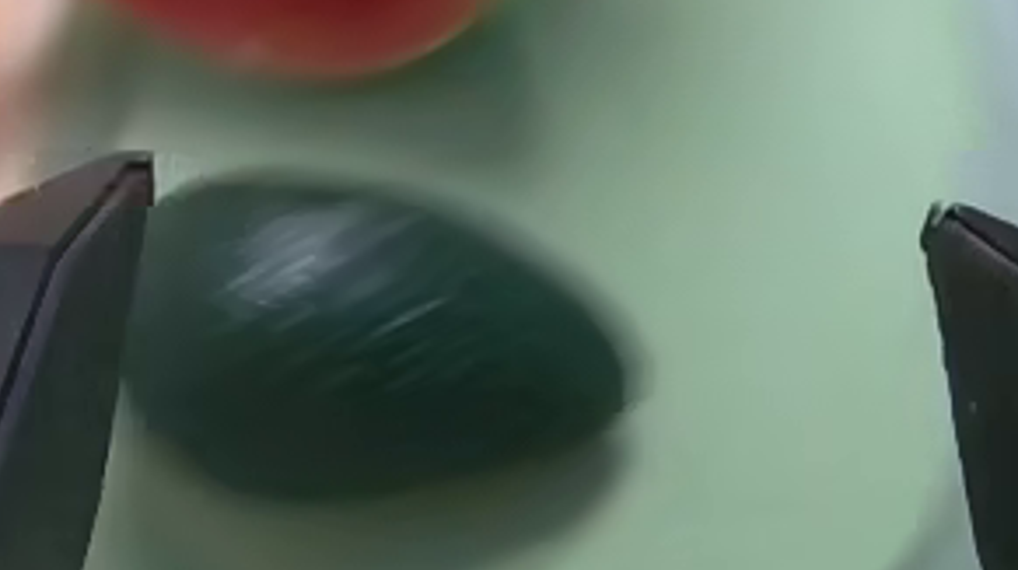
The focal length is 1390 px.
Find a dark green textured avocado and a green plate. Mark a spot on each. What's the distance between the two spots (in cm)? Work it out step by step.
Dark green textured avocado: pixel (337, 340), depth ≈ 21.9 cm
Green plate: pixel (771, 36), depth ≈ 30.6 cm
Offset across the image ≈ 10.6 cm
Depth offset = 30.6 - 21.9 = 8.7 cm
Straight-line distance = √(offset across the image² + depth offset²) = √(10.6² + 8.7²) = 13.7 cm
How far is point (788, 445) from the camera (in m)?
0.257
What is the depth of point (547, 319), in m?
0.236
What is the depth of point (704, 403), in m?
0.265
